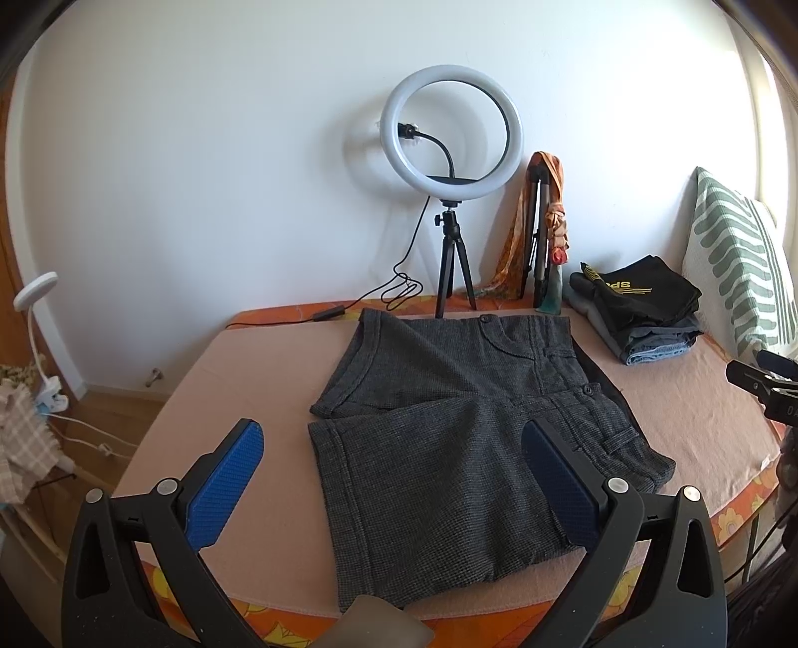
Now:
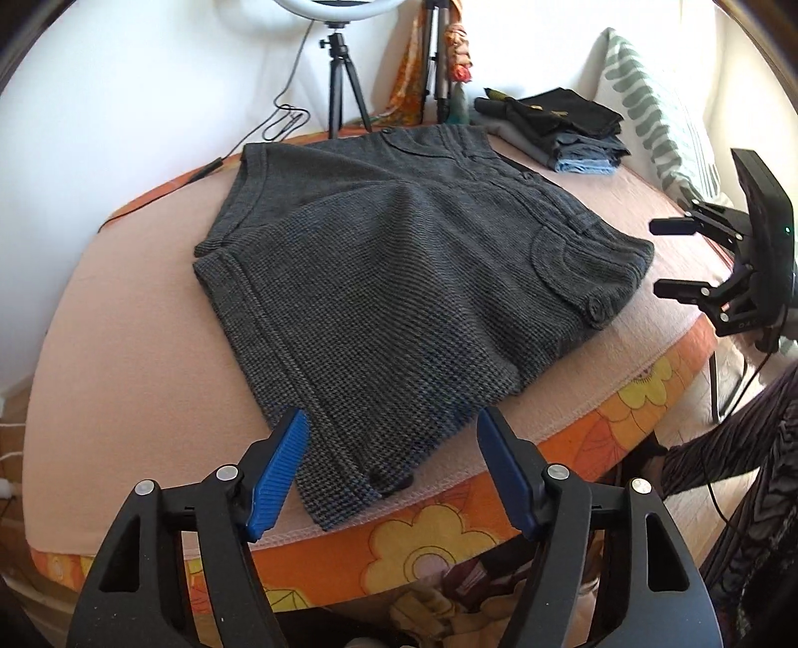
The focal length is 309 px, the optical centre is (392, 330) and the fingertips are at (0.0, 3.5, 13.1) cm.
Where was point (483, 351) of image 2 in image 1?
[468, 557]
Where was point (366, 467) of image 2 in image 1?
[378, 595]
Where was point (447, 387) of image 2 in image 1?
[437, 571]
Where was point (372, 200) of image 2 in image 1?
[448, 413]
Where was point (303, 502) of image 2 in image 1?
[338, 600]
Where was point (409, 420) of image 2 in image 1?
[410, 581]
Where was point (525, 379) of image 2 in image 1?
[499, 574]
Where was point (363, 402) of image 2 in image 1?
[392, 561]
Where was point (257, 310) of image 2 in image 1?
[347, 482]
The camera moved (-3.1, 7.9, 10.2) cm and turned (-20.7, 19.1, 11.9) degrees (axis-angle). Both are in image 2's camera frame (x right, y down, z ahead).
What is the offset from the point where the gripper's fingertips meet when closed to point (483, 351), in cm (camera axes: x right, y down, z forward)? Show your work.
In image 1: (468, 557)
Lens distortion: too large to triangulate
Depth ≈ 14.8 cm
Right of the camera = (x − centre x) × depth / focal length = (483 − 392) × 14.8 / 309 = 4.4 cm
Down from the camera = (y − centre y) × depth / focal length = (351 − 330) × 14.8 / 309 = 1.0 cm
From the fingertips = (right, down, depth) − fingertips = (4.4, 1.0, 14.8) − (0.0, 3.5, 13.1) = (4.4, -2.5, 1.7) cm
Is that point where the fingertips would close? no
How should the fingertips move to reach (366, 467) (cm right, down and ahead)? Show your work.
In image 1: (378, 595)
Lens distortion: too large to triangulate
Depth ≈ 12.5 cm
Right of the camera ≈ -1.2 cm
Down from the camera ≈ 6.0 cm
From the fingertips = (right, down, depth) − fingertips = (-1.2, 6.0, 12.5) − (0.0, 3.5, 13.1) = (-1.2, 2.5, -0.6) cm
Is that point where the fingertips would close? no
